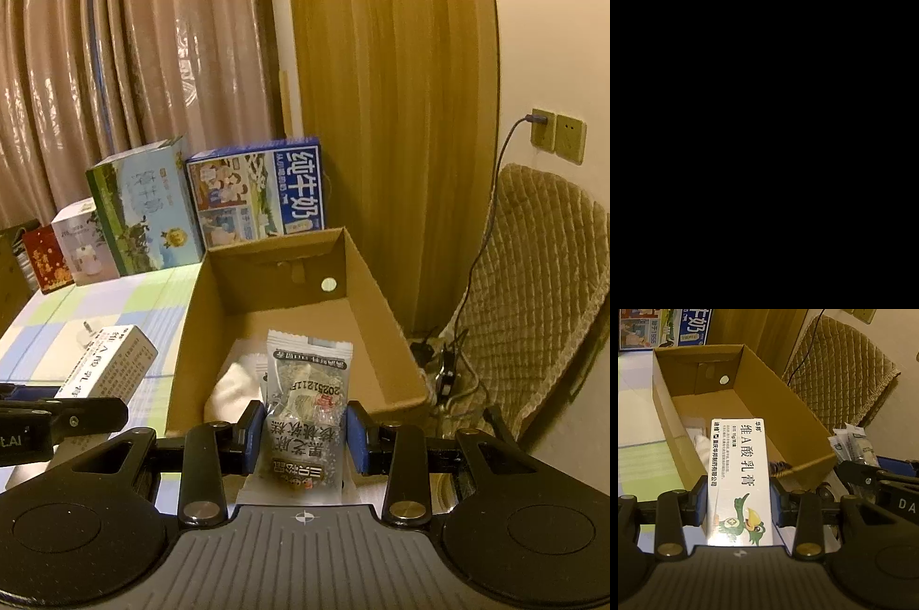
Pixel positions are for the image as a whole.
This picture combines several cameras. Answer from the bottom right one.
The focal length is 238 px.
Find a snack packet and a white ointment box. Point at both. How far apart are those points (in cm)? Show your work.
Snack packet: pixel (853, 445), depth ≈ 19.9 cm
White ointment box: pixel (738, 473), depth ≈ 14.3 cm
Difference in the image plane ≈ 10.5 cm
Depth difference = 19.9 - 14.3 = 5.6 cm
Total distance = √(difference in the image plane² + depth difference²) = √(10.5² + 5.6²) = 11.9 cm
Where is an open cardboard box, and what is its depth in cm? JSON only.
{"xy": [796, 407], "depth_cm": 41.5}
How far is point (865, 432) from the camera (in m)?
0.79
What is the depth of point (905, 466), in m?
0.18
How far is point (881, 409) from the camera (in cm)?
71.9
